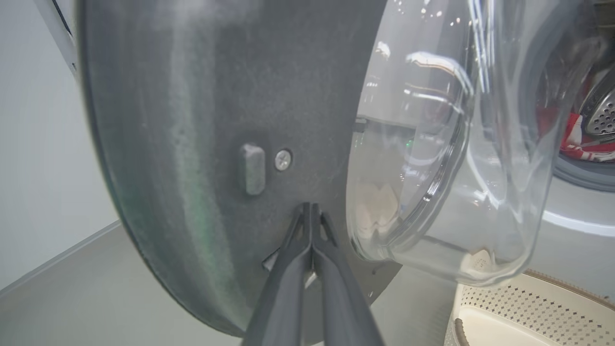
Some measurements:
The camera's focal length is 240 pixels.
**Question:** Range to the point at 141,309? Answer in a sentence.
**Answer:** Seen from the camera, the point at 141,309 lies at a depth of 20.7 inches.

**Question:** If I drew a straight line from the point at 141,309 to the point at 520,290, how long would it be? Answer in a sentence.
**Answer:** The vector from the point at 141,309 to the point at 520,290 has a length of 30.5 inches.

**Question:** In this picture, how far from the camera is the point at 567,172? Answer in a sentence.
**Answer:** From the lens, the point at 567,172 is about 13.6 inches away.

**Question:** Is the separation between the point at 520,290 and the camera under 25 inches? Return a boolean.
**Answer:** True

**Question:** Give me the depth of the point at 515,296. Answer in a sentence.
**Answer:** The point at 515,296 sits 16.1 inches from the camera.

